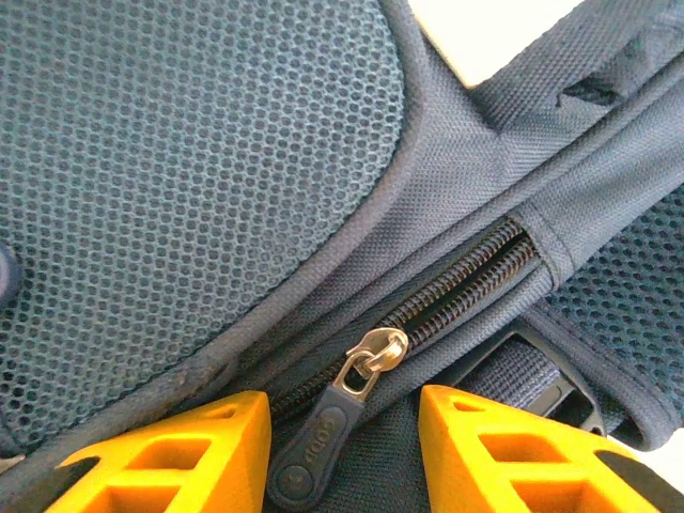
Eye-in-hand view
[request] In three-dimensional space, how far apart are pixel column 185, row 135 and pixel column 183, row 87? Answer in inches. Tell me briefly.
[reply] Straight line: 0.3 in.
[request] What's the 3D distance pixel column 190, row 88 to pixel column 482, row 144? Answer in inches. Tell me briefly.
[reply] The distance is about 2.3 in.
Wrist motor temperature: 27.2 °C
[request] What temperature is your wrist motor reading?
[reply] My wrist motor is reading 27.2 °C.
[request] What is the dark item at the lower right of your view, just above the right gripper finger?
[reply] It is a dark buckle with a woven strap threaded through it.
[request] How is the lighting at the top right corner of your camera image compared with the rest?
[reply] The background there is very bright and looks washed out, while the rest is more evenly lit.
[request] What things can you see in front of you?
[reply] A dark bag with mesh padding, a zip with a metal slider and pull tab, straps, a buckle, and yellow-orange gripper fingers.
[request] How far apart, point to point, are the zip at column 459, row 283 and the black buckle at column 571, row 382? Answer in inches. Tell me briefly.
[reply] 1.3 in or so.
